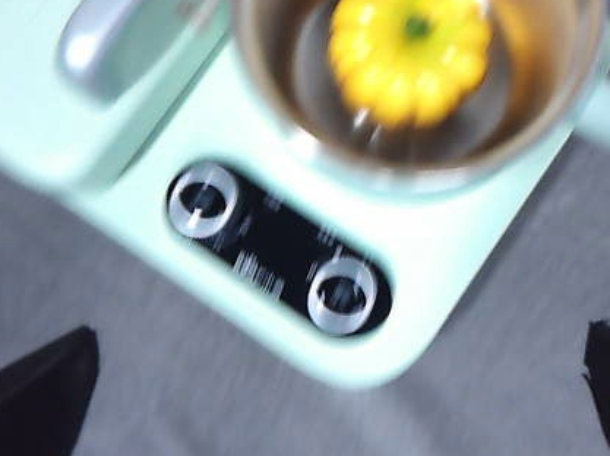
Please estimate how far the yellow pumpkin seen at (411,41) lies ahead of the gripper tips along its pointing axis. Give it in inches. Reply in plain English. In the gripper's forward direction, the gap from the tips to the yellow pumpkin seen at (411,41) measures 8.0 inches.
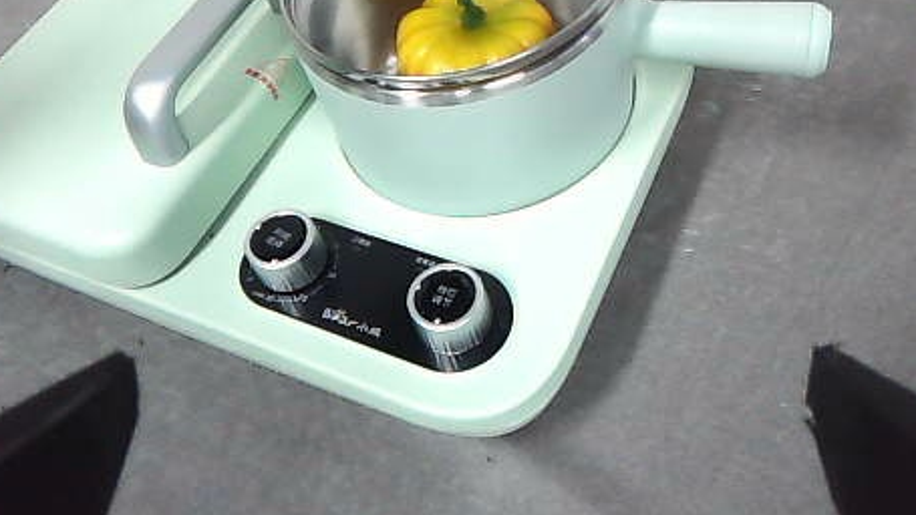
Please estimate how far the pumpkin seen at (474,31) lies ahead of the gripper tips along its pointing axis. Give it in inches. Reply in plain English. In the gripper's forward direction, the gap from the tips to the pumpkin seen at (474,31) measures 12.4 inches.
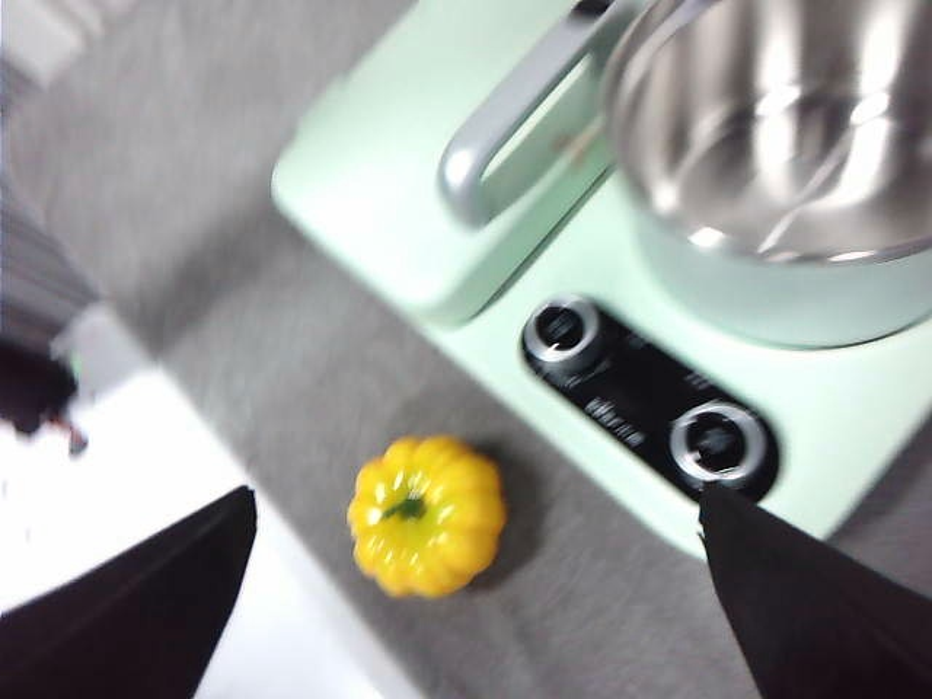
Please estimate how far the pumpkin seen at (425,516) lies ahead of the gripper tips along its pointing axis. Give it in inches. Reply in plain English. In the gripper's forward direction, the gap from the tips to the pumpkin seen at (425,516) measures 6.4 inches.
